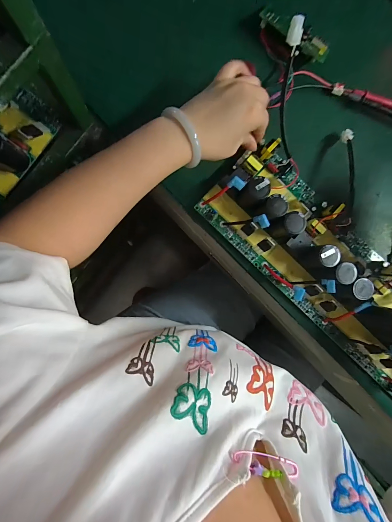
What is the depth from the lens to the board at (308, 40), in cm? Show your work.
Edge pixels: (261, 11), (326, 56)
Actual size parallel to the image plane ≈ 11.0 cm
Apparent size = √((326 − 261)² + (56 − 11)²) = 79 px
Focal length ≈ 260 px
Distance = focal length × actual size / apparent size = 260 × 11.0 / 79 = 36.2 cm
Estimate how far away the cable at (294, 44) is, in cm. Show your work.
Edge pixels: (298, 14), (285, 156)
Actual size parallel to the image plane ≈ 16.5 cm
Apparent size = √((298 − 285)² + (156 − 14)²) = 143 px
Distance = focal length × actual size / apparent size = 260 × 16.5 / 143 = 30.0 cm
